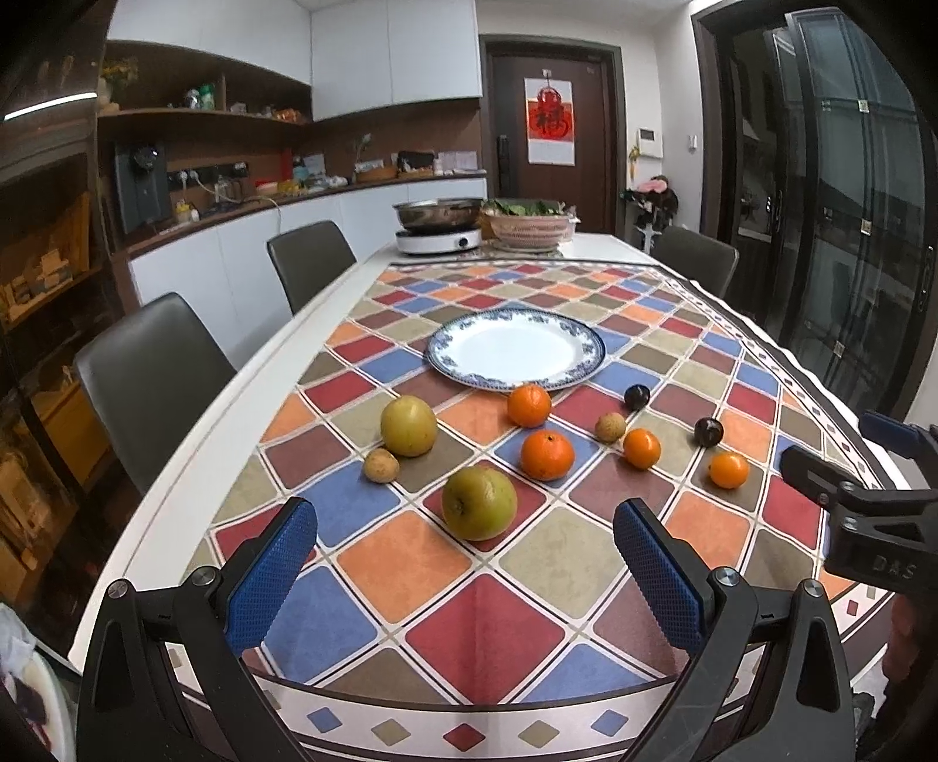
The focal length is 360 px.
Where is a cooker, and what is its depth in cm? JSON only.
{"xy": [437, 241], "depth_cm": 87.7}
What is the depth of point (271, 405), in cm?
37.1
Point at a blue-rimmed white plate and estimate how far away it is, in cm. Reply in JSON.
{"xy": [515, 352], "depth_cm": 43.5}
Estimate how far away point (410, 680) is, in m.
0.149
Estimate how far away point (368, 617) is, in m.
0.182
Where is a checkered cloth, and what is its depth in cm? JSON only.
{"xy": [480, 592], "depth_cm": 19.5}
